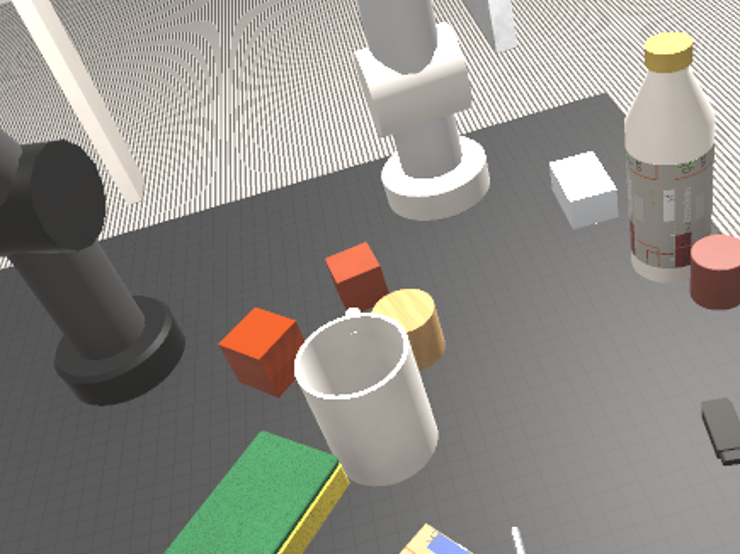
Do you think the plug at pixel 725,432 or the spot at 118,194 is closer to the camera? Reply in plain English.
Measured from the camera, the closer of the plug at pixel 725,432 and the spot at 118,194 is the plug at pixel 725,432.
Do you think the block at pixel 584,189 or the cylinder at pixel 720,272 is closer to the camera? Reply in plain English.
Measured from the camera, the closer of the block at pixel 584,189 and the cylinder at pixel 720,272 is the cylinder.
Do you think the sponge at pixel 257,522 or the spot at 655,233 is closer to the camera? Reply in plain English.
Measured from the camera, the closer of the sponge at pixel 257,522 and the spot at 655,233 is the sponge at pixel 257,522.
